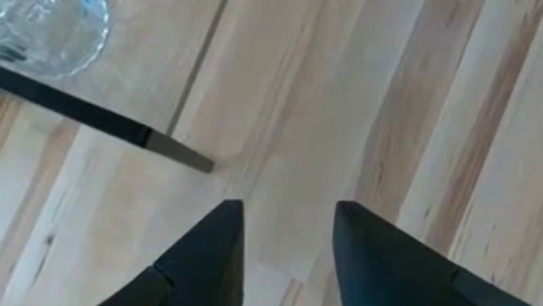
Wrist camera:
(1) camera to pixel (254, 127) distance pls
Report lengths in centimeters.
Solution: Approximately 42.4 cm
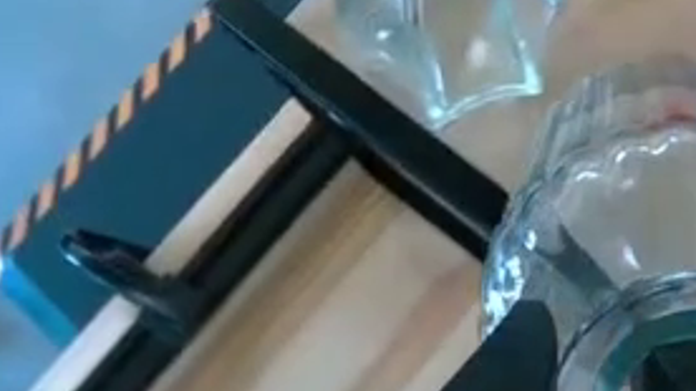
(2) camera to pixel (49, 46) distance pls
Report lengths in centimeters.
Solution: Approximately 155.5 cm
